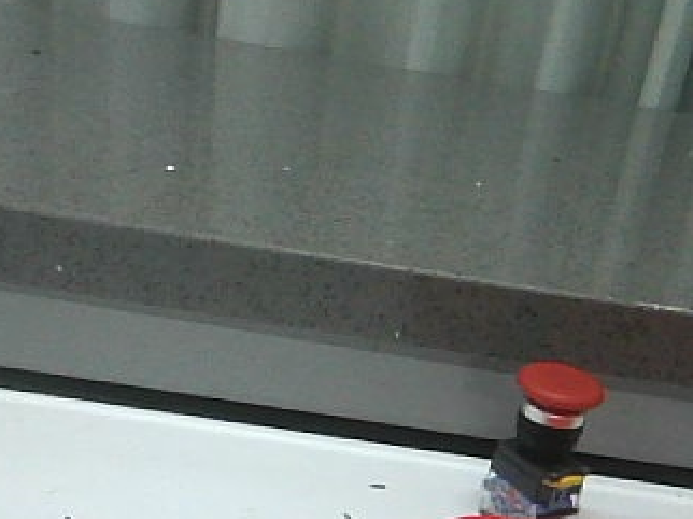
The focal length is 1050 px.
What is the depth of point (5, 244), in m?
0.512
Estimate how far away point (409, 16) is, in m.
1.081
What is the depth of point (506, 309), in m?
0.513
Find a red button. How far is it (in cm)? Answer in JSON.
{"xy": [558, 388], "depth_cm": 45.5}
